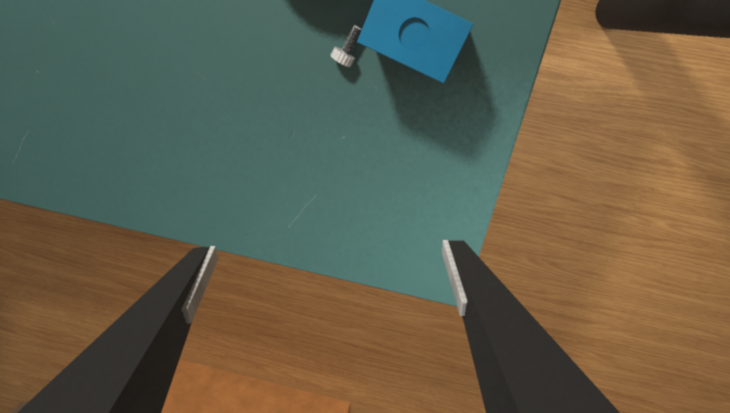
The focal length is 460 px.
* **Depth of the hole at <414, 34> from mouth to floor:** 3 mm
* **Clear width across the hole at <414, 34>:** 21 mm
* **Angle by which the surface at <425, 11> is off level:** 0 deg
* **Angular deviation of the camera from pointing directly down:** 24 deg
